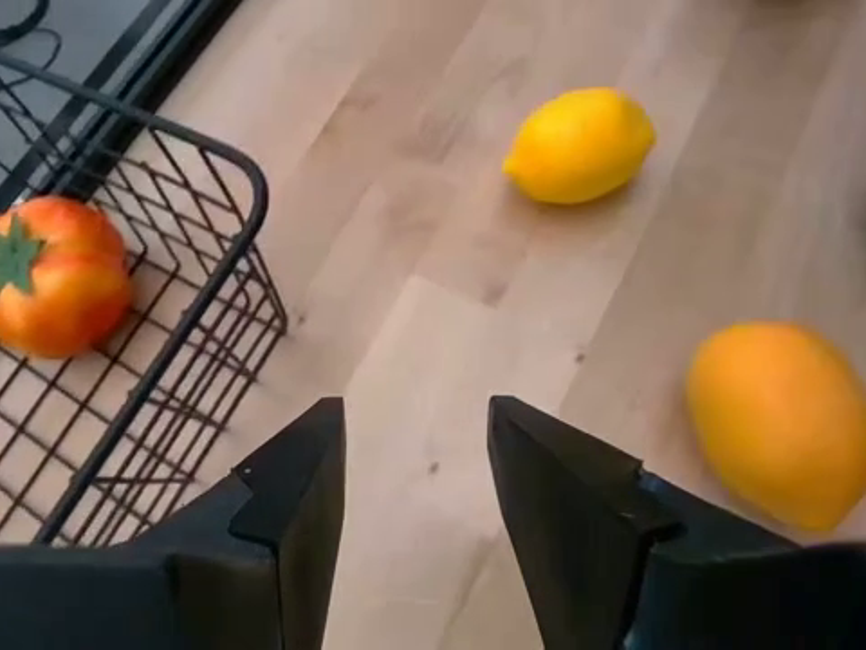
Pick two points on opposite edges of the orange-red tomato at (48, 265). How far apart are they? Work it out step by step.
True size ≈ 7.8 cm
Endpoints: (45, 197), (53, 356)
Size in pixels = √((53 - 45)² + (356 - 197)²) = 159 px
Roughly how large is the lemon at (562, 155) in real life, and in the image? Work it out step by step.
True size ≈ 6.5 cm
Endpoints: (517, 181), (643, 111)
Size in pixels = √((643 - 517)² + (181 - 111)²) = 144 px
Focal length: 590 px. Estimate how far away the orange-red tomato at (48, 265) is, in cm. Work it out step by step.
Distance = focal length × true size / size in pixels = 590 × 7.8 / 159 = 28.9 cm
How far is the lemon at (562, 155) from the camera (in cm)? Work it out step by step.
Distance = focal length × true size / size in pixels = 590 × 6.5 / 144 = 26.6 cm
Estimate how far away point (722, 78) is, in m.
0.31
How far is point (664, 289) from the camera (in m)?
0.28
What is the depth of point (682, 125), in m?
0.30
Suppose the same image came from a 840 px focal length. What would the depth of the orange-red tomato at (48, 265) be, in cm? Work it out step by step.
Distance = focal length × true size / size in pixels = 840 × 7.8 / 159 = 41.2 cm
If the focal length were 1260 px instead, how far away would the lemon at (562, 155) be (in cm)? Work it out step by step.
Distance = focal length × true size / size in pixels = 1260 × 6.5 / 144 = 56.9 cm
